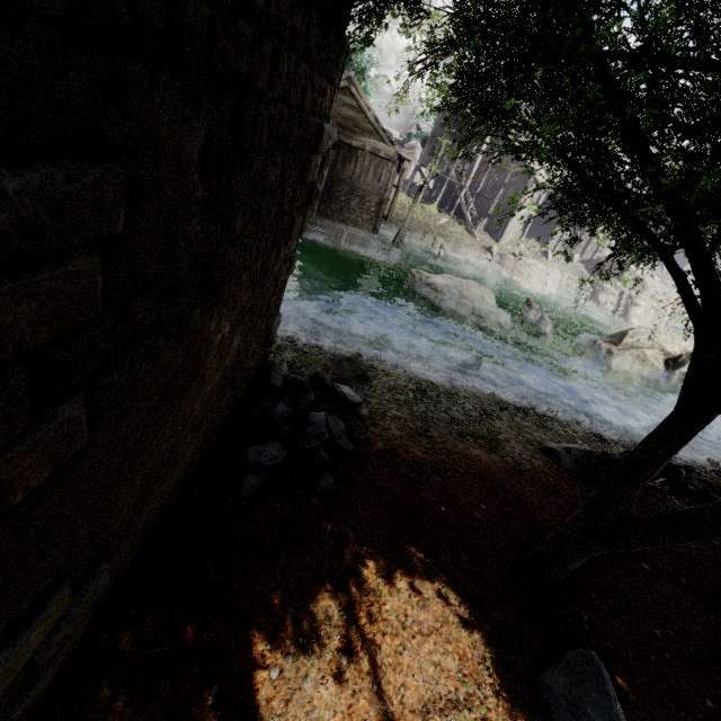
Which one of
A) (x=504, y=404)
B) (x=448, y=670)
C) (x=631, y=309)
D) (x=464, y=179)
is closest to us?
(x=448, y=670)

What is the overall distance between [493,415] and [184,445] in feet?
30.6

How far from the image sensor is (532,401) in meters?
13.8

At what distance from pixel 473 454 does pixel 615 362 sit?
17276mm

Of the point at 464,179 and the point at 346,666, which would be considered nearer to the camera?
the point at 346,666

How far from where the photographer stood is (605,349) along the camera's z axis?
825 inches

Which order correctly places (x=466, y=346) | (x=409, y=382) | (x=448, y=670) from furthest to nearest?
(x=466, y=346)
(x=409, y=382)
(x=448, y=670)

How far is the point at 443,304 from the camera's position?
20734 millimetres

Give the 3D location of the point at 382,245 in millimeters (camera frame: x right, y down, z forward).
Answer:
(1616, -8493, 26516)

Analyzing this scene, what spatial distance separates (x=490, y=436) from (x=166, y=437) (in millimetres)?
7466

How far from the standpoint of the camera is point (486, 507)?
6.69 metres

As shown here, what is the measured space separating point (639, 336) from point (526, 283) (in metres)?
13.4

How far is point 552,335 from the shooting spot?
73.3ft

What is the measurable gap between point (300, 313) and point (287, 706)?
12905mm

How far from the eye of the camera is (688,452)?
14.1 meters

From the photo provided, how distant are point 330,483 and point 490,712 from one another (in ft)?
11.0

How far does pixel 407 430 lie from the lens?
28.0 feet

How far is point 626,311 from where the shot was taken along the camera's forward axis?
35.4 meters

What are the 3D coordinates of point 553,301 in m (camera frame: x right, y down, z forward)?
(16.88, -5.17, 31.50)

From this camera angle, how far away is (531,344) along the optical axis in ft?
73.0

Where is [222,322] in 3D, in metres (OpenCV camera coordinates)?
(-1.55, -0.42, 4.04)

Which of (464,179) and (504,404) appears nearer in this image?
(504,404)

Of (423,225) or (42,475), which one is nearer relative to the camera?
(42,475)
